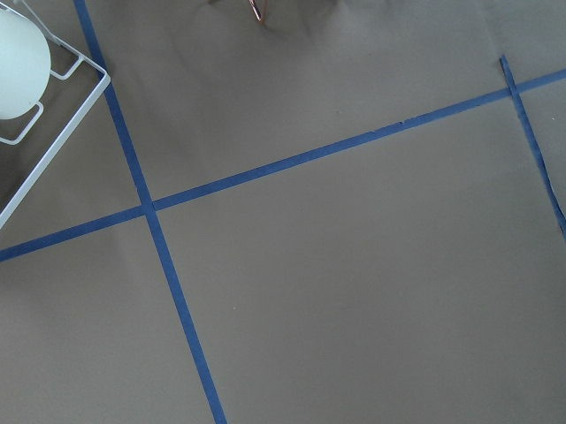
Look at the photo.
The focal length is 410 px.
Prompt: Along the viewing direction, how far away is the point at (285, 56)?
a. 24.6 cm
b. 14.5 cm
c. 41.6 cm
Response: c

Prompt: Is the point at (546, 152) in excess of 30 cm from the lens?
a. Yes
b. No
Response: a

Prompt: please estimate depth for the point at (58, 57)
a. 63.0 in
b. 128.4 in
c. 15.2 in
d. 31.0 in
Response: c

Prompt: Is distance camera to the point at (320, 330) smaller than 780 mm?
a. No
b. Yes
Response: b

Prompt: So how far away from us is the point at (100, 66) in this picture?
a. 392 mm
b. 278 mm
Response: a

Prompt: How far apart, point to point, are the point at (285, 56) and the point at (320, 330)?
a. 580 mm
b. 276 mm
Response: b

